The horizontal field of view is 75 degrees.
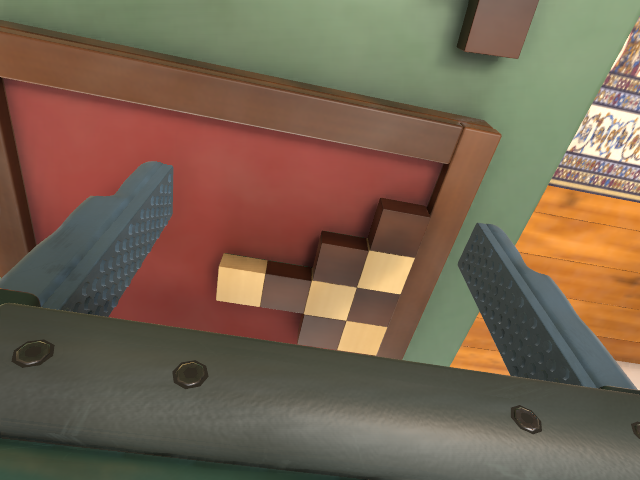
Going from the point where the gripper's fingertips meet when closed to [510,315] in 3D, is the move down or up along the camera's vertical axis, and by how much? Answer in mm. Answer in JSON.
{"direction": "down", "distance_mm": 30}

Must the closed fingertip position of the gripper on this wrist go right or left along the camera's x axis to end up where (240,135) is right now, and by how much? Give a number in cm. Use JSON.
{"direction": "left", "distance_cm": 3.8}

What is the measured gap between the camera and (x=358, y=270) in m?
0.210

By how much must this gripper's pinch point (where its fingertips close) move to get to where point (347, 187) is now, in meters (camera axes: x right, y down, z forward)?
(0.011, -0.017, 0.047)

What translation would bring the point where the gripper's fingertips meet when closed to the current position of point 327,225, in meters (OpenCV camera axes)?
(0.002, 0.001, 0.058)

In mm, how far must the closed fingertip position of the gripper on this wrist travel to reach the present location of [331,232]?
59

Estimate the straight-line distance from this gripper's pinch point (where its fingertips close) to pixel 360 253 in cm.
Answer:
5.7

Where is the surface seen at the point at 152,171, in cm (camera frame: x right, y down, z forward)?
(-5.4, -2.2, 13.3)

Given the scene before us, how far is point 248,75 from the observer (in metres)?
0.176

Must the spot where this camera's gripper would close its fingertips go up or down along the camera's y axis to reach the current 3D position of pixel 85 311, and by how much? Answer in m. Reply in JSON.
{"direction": "down", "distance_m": 0.024}

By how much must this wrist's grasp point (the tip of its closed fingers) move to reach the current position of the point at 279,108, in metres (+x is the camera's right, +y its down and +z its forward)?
(-0.019, -0.046, 0.019)

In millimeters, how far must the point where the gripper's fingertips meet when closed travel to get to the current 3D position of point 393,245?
60

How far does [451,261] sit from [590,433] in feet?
0.601

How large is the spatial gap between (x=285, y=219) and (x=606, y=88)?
103.8 centimetres

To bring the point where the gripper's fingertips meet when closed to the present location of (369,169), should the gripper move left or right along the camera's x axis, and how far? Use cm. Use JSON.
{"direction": "right", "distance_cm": 2.1}

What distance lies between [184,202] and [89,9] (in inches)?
3.49

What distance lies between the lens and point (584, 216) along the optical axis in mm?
1118

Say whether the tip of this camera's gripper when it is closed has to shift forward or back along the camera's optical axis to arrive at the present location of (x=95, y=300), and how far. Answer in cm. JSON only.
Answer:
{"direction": "back", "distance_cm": 5.8}

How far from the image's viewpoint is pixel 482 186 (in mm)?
216

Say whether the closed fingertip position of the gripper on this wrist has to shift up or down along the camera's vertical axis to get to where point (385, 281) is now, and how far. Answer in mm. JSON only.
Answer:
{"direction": "down", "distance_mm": 29}
